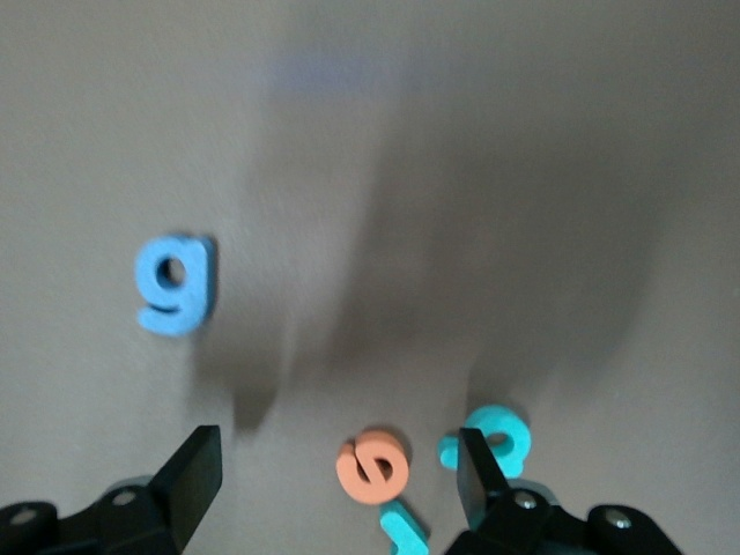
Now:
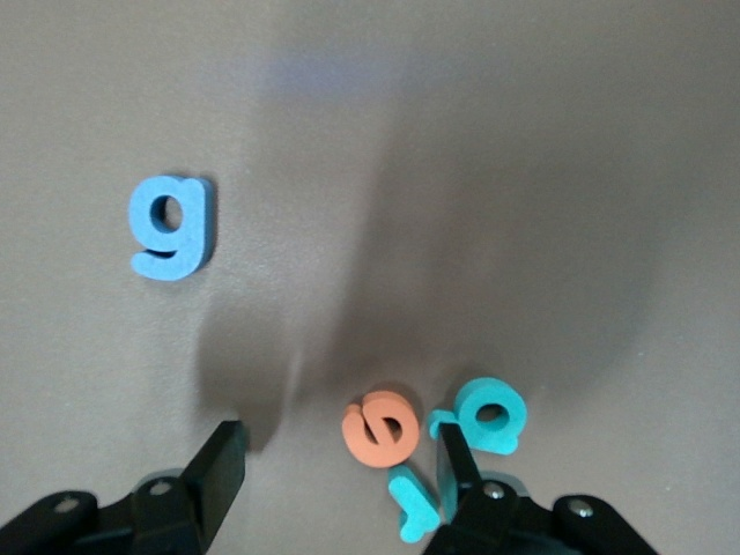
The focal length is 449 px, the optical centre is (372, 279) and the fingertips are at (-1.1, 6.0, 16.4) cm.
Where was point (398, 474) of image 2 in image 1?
[389, 510]
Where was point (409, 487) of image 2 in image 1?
[400, 521]
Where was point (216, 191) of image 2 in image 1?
[217, 248]
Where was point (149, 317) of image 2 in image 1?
[156, 366]
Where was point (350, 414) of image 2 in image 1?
[344, 454]
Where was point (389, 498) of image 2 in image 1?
[381, 531]
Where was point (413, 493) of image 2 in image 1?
[403, 527]
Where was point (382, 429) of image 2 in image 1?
[374, 469]
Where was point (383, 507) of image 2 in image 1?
[375, 539]
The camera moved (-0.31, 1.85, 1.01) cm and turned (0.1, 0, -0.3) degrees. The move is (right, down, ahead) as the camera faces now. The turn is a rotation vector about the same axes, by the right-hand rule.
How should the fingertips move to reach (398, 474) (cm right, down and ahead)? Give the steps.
Match in image 1: (389, 510)
Lens distortion: small
Corrected for the turn = (389, 510) rotated by (-0.1, 0, 0.3) degrees = (388, 511)
Disparity in y = 511 − 474 = 37 px
Pixels from centre = 511 − 279 = 232 px
Depth = (focal length × move down − pixels from centre × move ahead) ÷ disparity = (449 × 1.85 − 232 × 1.01) ÷ 37 = (830.65 − 234.32) ÷ 37 = 596.33 ÷ 37 = 16.1 cm
Right of the camera = (x − centre x) × depth ÷ focal length = (398 − 372) × 16.1 ÷ 449 = 0.9 cm
Down from the camera = (y − centre y) × depth ÷ focal length = (474 − 279) × 16.1 ÷ 449 = 7.0 cm
From the fingertips = (right, down, depth) − fingertips = (0.9, 7.0, 16.1) − (-1.1, 6.0, 16.4) = (2.0, 1.0, -0.3) cm
Is that point where the fingertips would close? maybe
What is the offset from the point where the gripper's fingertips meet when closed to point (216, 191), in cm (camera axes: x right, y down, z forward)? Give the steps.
Match in image 1: (217, 248)
Lens distortion: small
Corrected for the turn = (217, 248) rotated by (-0.1, 0, 0.3) degrees = (217, 248)
Disparity in y = 248 − 191 = 57 px
Pixels from centre = 248 − 279 = -31 px
Depth = (focal length × move down − pixels from centre × move ahead) ÷ disparity = (449 × 1.85 − (-31) × 1.01) ÷ 57 = (830.65 − (-31.31)) ÷ 57 = 861.96 ÷ 57 = 15.1 cm
Right of the camera = (x − centre x) × depth ÷ focal length = (216 − 372) × 15.1 ÷ 449 = -5.2 cm
Down from the camera = (y − centre y) × depth ÷ focal length = (191 − 279) × 15.1 ÷ 449 = -3.0 cm
From the fingertips = (right, down, depth) − fingertips = (-5.2, -3.0, 15.1) − (-1.1, 6.0, 16.4) = (-4.1, -9.0, -1.3) cm
Is that point where the fingertips would close? no
